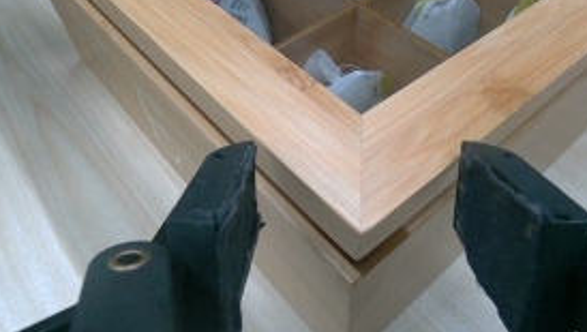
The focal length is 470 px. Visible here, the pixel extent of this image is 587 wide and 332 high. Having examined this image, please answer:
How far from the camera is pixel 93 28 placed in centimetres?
19.5

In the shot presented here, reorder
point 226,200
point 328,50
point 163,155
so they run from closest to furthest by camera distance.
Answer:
1. point 226,200
2. point 328,50
3. point 163,155

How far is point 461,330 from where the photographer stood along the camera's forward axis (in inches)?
6.81

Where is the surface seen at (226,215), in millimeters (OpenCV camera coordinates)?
(-10, 7, 72)

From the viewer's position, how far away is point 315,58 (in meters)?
0.169

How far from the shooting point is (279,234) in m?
0.125

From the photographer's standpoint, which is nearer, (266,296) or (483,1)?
(266,296)

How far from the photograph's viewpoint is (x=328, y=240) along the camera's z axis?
10.0 centimetres

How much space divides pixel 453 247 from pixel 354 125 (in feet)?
0.314

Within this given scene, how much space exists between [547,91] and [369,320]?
0.086 metres

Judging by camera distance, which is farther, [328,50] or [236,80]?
[328,50]

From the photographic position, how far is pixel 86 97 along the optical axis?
262 millimetres

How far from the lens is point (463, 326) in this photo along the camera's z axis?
174 mm

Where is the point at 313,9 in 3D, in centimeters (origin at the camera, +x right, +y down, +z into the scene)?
(0.9, -6.7, 19.6)

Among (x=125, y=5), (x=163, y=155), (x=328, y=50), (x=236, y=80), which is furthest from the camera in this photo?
(x=163, y=155)

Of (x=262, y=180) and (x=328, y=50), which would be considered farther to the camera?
(x=328, y=50)

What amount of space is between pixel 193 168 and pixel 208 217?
4.66 inches

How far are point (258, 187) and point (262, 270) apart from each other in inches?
3.33

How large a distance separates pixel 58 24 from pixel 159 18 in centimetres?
21.4

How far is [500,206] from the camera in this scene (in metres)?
0.077

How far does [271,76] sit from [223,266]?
50 millimetres

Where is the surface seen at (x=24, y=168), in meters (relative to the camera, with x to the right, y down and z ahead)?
(-0.131, 0.001, 0.233)

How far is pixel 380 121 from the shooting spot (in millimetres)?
96
